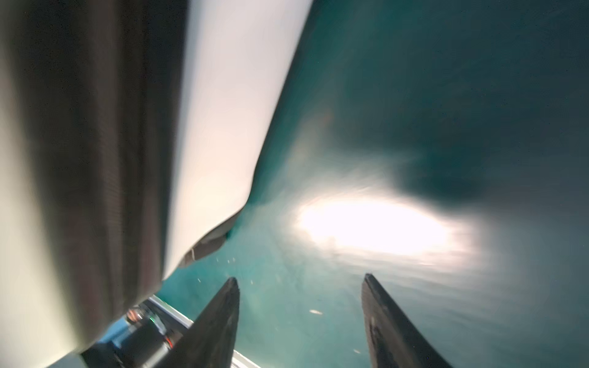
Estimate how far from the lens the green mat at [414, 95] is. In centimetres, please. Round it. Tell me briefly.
Somewhere near 11 centimeters.

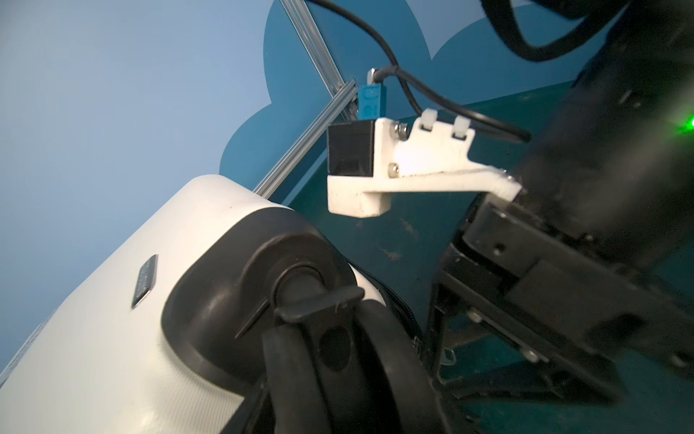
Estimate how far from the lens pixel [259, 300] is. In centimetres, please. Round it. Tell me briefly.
Somewhere near 10 centimeters.

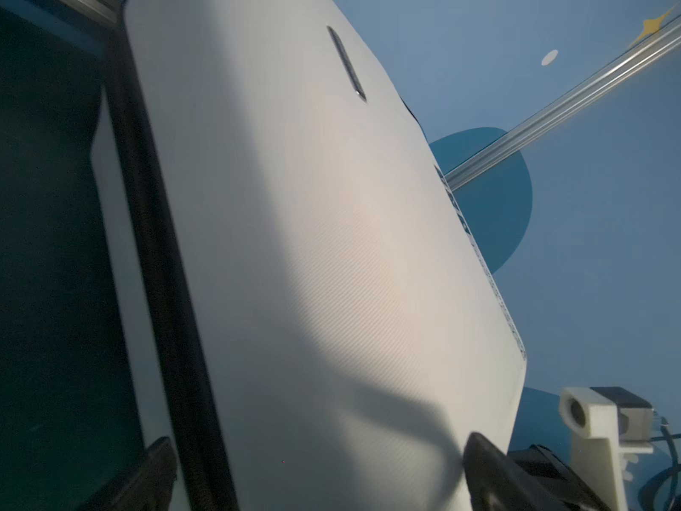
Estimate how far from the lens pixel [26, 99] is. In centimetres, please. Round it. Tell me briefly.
Somewhere near 23 centimeters.

